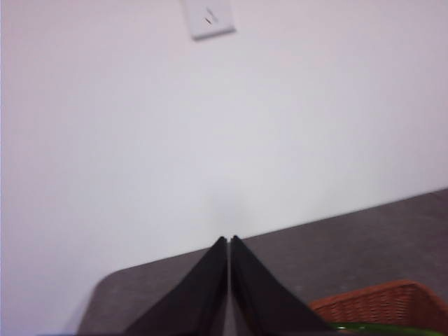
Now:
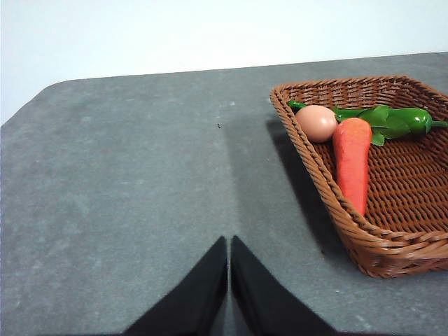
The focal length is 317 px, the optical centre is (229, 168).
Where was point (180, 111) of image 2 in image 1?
hidden
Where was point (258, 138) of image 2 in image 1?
out of view
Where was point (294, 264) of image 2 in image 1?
out of view
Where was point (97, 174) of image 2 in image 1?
out of view
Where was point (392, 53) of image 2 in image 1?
[393, 200]
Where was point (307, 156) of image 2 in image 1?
out of view
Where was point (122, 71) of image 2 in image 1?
[160, 258]
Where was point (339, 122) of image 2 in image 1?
out of view
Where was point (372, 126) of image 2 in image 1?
out of view
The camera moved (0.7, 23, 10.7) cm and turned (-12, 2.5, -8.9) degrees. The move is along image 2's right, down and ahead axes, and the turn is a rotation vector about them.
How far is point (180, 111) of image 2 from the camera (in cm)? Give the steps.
In image 1: hidden, so can't triangulate
Depth ≈ 52.2 cm
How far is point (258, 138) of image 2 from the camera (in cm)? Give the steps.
In image 1: out of view, so can't triangulate
Depth ≈ 43.3 cm
